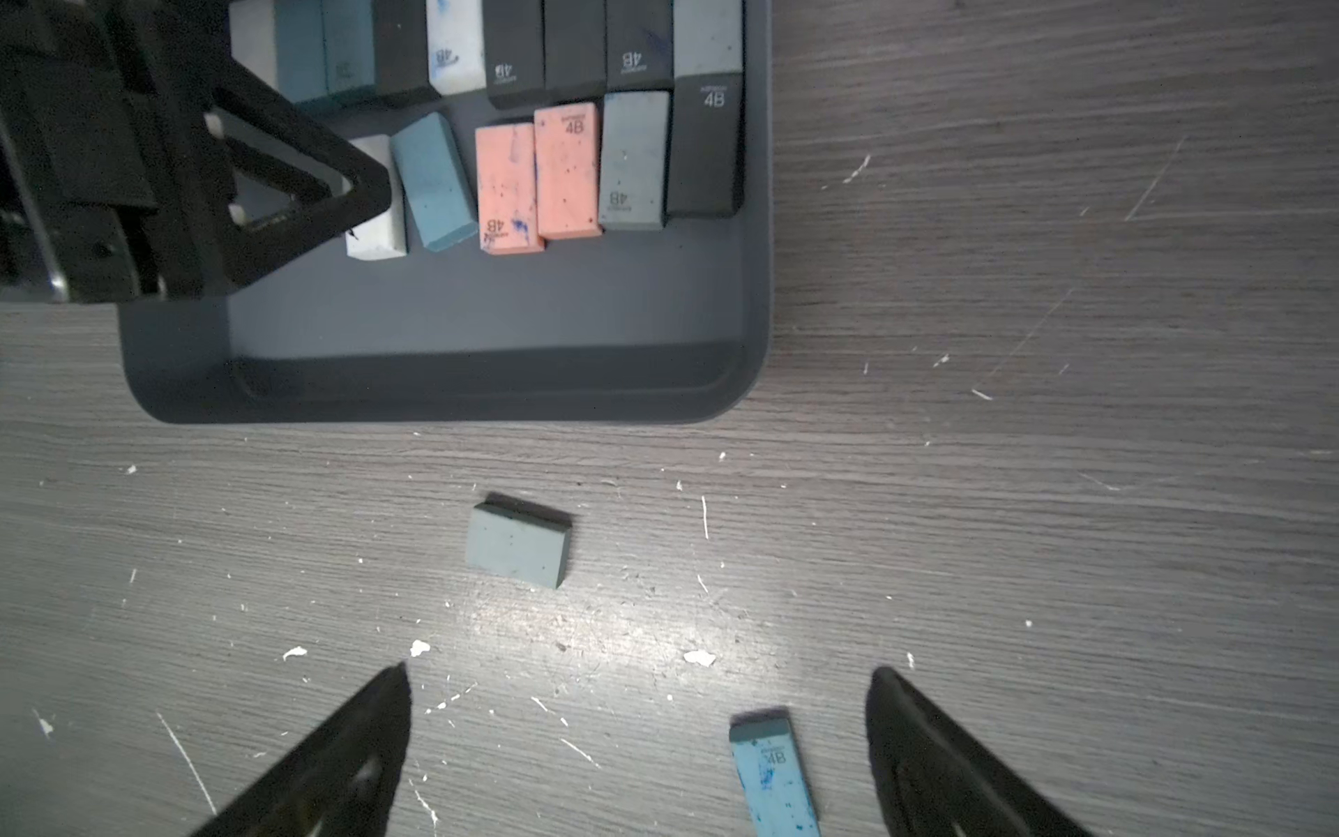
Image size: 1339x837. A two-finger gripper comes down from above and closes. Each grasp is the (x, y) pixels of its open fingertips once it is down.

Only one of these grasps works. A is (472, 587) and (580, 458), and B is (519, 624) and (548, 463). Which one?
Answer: B

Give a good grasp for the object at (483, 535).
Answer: [[514, 596], [529, 488]]

